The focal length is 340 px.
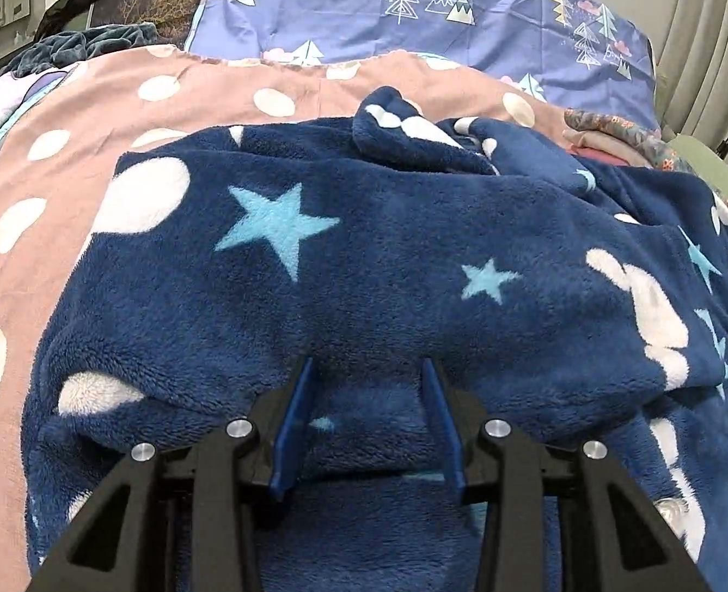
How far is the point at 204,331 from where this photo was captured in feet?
0.347

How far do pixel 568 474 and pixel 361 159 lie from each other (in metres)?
0.177

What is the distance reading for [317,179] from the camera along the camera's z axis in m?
0.149

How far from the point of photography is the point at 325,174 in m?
0.152

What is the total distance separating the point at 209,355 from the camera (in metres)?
0.101

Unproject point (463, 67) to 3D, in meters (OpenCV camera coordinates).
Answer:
(0.177, -0.408, 0.483)

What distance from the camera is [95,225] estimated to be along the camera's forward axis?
4.81 inches

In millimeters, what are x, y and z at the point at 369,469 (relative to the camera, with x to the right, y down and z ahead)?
(1, 51, 90)

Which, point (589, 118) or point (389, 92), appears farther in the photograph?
point (589, 118)

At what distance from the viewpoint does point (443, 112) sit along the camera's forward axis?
440 millimetres

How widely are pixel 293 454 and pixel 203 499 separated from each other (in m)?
0.029

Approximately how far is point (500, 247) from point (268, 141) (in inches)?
5.53

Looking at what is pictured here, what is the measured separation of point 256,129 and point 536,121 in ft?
1.525

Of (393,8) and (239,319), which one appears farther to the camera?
(393,8)

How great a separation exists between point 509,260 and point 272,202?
10.4cm

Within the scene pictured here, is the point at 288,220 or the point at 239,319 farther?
the point at 288,220

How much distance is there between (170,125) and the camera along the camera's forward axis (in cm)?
32.2

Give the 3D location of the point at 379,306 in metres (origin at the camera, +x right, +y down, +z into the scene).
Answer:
(0.005, 0.004, 0.118)

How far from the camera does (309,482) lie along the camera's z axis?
8.8 centimetres

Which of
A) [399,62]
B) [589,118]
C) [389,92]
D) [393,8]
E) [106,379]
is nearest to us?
[106,379]

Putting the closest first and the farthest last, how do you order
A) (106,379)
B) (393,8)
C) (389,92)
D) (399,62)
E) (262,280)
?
(106,379) < (262,280) < (389,92) < (399,62) < (393,8)

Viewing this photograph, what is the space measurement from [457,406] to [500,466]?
24 mm

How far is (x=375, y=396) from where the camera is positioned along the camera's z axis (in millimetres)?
106
